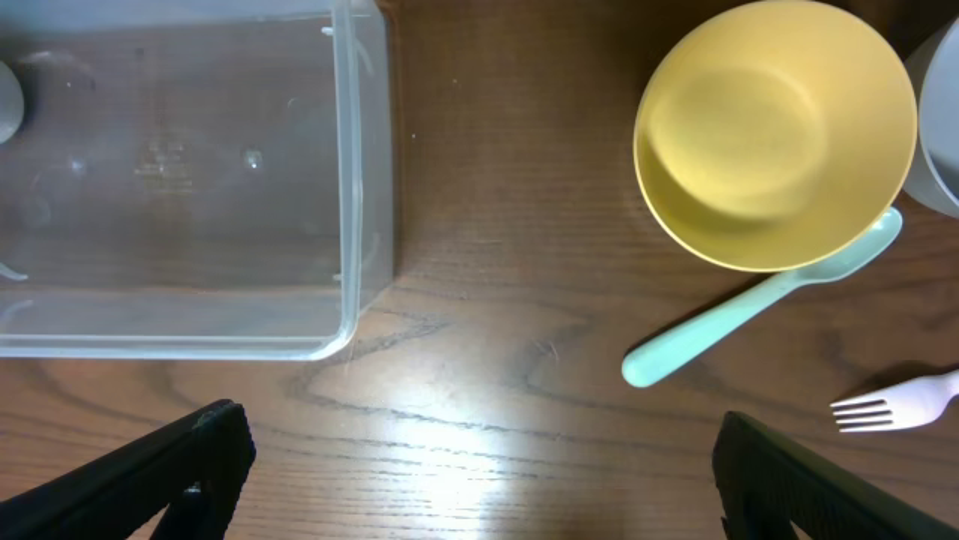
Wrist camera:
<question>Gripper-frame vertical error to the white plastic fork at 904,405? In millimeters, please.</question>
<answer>The up/down offset of the white plastic fork at 904,405 from the tool axis, in the tool frame, is 103 mm down.</answer>
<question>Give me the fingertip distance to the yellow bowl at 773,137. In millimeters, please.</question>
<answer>About 249 mm straight-line.</answer>
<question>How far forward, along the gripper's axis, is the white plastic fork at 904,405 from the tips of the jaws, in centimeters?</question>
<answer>Something like 13.4 cm.</answer>
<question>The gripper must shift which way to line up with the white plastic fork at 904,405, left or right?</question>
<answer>The white plastic fork at 904,405? right.</answer>
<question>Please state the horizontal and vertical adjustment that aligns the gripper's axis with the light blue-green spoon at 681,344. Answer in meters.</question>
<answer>You'd move 0.114 m to the right and 0.081 m down.</answer>
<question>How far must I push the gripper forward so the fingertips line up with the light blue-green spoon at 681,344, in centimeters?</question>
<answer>15.9 cm from the fingertips.</answer>
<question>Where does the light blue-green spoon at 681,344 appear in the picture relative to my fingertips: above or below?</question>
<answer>The light blue-green spoon at 681,344 appears above the fingertips in the picture.</answer>
